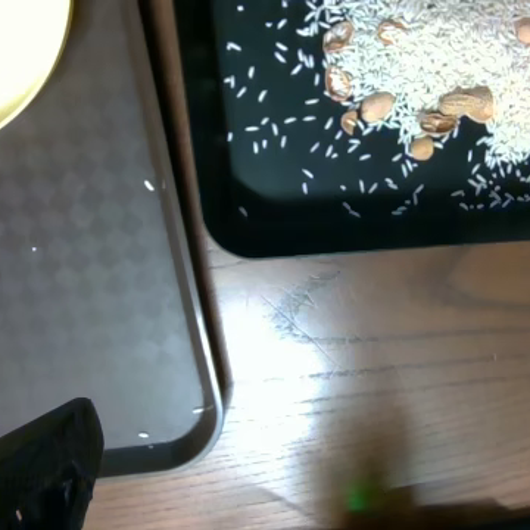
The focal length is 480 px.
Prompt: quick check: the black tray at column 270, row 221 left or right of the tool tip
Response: left

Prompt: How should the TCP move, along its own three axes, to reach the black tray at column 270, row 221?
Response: left 0.034 meters, then down 0.022 meters, then forward 0.189 meters

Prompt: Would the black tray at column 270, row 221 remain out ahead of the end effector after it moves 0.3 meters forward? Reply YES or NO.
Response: NO

